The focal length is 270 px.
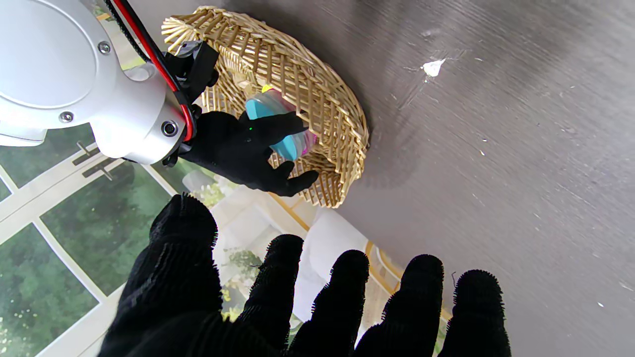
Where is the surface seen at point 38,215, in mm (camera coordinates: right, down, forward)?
(-543, 52, 533)

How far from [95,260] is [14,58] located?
503mm

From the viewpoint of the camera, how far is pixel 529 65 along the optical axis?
0.154m

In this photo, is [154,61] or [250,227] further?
[250,227]

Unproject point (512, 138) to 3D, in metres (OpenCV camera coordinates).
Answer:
(0.144, -0.037, 0.191)

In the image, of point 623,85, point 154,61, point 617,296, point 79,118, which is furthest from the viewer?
point 617,296

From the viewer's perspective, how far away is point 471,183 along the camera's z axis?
0.249 metres

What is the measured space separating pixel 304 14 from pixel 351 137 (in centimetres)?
12.0

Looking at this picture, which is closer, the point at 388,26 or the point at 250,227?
the point at 388,26

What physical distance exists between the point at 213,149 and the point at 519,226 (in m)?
0.292

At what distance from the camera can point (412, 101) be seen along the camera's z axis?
230 millimetres

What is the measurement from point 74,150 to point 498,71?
77.4cm

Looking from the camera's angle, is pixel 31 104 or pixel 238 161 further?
pixel 238 161

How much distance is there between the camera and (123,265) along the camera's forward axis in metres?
0.513

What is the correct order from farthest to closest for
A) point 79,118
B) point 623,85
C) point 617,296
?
point 617,296 > point 79,118 > point 623,85

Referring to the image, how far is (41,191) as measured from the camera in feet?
1.816

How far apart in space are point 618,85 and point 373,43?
0.149 meters

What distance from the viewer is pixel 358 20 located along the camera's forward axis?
0.212 m

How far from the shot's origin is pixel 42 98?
142mm

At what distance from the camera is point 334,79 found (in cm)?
26.0

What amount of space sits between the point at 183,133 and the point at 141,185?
1.431ft

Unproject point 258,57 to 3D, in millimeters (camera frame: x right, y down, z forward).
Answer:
(-46, -117, 239)

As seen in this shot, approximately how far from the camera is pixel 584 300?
9.97 inches
